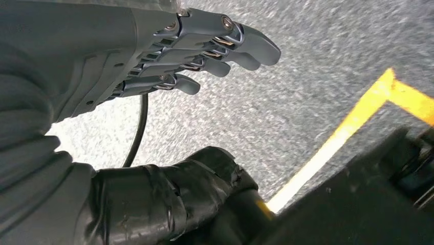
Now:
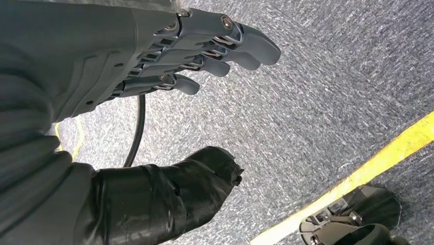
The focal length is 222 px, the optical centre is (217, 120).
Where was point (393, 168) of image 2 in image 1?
[359, 129]
